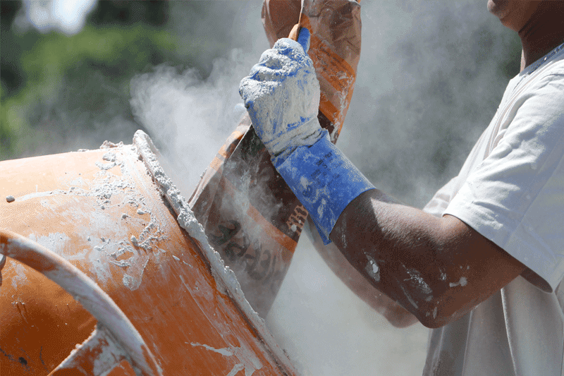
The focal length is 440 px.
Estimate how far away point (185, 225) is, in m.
0.457
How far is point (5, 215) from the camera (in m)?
0.433
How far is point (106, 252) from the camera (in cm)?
43.4
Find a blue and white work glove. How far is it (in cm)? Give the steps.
Location: (300, 131)
Edge pixels: (266, 51), (328, 241)
Span in pixels = sqrt((328 - 266)^2 + (241 - 51)^2) = 200 px
True span ≈ 23.5 cm
Depth = focal length * true span / span in pixels = 440 * 23.5 / 200 = 51.7 cm
